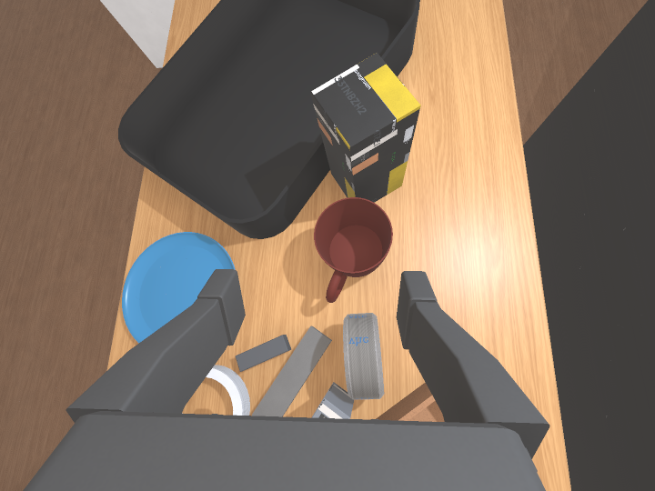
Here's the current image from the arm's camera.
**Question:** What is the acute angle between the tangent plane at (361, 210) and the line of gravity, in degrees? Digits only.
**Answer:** 5

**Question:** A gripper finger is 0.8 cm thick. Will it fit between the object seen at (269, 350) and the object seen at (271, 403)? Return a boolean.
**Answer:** false

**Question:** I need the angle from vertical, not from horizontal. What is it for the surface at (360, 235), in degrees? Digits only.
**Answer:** 90

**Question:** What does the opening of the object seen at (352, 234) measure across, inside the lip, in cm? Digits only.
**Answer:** 8.0

